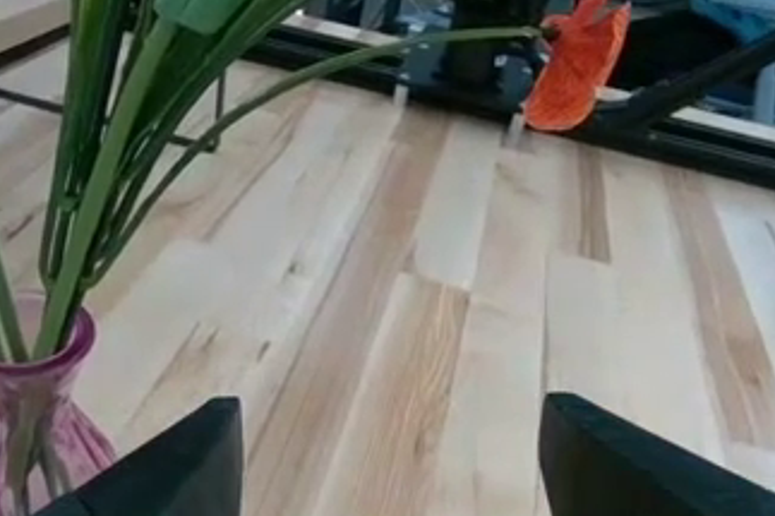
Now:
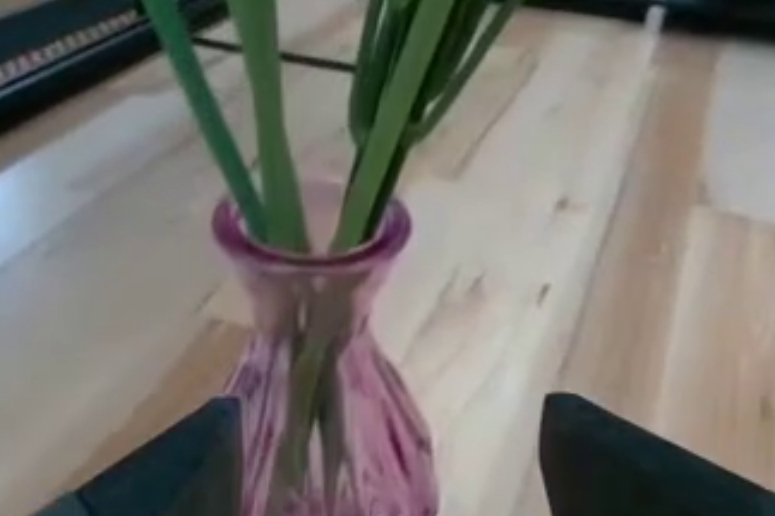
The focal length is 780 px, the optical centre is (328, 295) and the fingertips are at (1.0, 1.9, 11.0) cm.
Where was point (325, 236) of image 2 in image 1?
[30, 344]
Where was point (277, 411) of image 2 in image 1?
[0, 470]
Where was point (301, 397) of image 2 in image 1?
[17, 459]
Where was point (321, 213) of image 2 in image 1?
[29, 325]
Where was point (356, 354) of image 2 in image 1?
[66, 424]
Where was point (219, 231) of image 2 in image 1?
out of view
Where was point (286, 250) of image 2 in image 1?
out of view
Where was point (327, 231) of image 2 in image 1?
[31, 341]
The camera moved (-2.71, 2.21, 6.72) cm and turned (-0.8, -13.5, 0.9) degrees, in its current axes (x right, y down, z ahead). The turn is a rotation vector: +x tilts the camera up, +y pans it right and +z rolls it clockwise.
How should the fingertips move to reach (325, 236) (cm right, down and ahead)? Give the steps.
Match in image 1: (30, 344)
Lens distortion: small
With the camera's turn undone = (30, 344) rotated by (0.8, 13.5, -0.9) degrees = (227, 334)
Parallax in x = 227 − 325 = -98 px
Pixels from centre = 227 − 328 = -101 px
Depth = (focal length × move right − pixels from centre × move ahead) / parallax = (780 × (-2.71) − (-101) × 6.72) / (-98) = (-2113.8 − (-678.72)) / (-98) = -1435.08 / (-98) = 14.6 cm
Right of the camera = (x − centre x) × depth / focal length = (325 − 328) × 14.6 / 780 = -0.1 cm
Down from the camera = (y − centre y) × depth / focal length = (236 − 295) × 14.6 / 780 = -1.1 cm
Offset = (right, down, depth) − fingertips = (-0.1, -1.1, 14.6) − (1.0, 1.9, 11.0) = (-1.1, -3.0, 3.6) cm
Between the fingers? no
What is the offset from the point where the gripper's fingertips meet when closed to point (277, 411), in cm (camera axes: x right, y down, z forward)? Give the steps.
Match in image 1: (0, 470)
Lens distortion: small
With the camera's turn undone = (0, 470) rotated by (0.8, 13.5, -0.9) degrees = (203, 451)
Parallax in x = 203 − 277 = -74 px
Pixels from centre = 203 − 328 = -125 px
Depth = (focal length × move right − pixels from centre × move ahead) / parallax = (780 × (-2.71) − (-125) × 6.72) / (-74) = (-2113.8 − (-840)) / (-74) = -1273.8 / (-74) = 17.2 cm
Right of the camera = (x − centre x) × depth / focal length = (277 − 328) × 17.2 / 780 = -1.1 cm
Down from the camera = (y − centre y) × depth / focal length = (411 − 295) × 17.2 / 780 = 2.6 cm
Offset = (right, down, depth) − fingertips = (-1.1, 2.6, 17.2) − (1.0, 1.9, 11.0) = (-2.1, 0.7, 6.2) cm
Between the fingers? no
